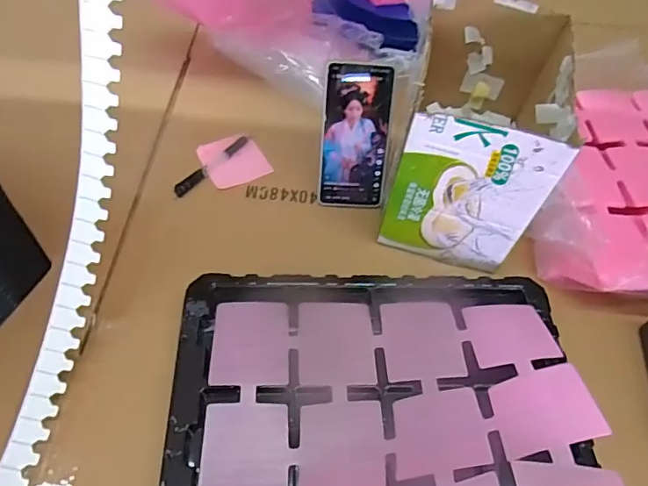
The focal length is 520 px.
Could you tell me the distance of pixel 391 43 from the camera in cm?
71.0

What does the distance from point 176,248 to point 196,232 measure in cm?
3.0

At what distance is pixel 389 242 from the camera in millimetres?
593

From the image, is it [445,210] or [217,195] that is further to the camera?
[217,195]

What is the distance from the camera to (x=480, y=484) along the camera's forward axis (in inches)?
13.66

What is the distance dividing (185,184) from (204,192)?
2.3 cm

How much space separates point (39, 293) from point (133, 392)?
16.3 centimetres

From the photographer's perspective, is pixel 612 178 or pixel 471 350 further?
pixel 612 178

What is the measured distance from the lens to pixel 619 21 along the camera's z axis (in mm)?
942

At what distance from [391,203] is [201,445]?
0.30 metres

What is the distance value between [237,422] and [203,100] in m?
0.45

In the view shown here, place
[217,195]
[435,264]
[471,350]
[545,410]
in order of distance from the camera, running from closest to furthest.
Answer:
1. [545,410]
2. [471,350]
3. [435,264]
4. [217,195]

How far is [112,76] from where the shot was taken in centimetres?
41.0

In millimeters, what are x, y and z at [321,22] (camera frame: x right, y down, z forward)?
(-3, -314, 735)

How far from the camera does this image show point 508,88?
60.6cm

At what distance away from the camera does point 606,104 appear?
676 millimetres

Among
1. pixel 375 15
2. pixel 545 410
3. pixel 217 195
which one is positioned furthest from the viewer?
pixel 375 15

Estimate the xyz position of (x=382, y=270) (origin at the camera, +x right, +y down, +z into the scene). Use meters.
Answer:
(0.062, 0.029, 0.552)

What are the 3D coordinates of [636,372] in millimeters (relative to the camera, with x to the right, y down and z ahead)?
(334, 139, 554)

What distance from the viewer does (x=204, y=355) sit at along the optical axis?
488 millimetres

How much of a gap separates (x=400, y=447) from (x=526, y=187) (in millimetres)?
253

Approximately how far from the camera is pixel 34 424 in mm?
452
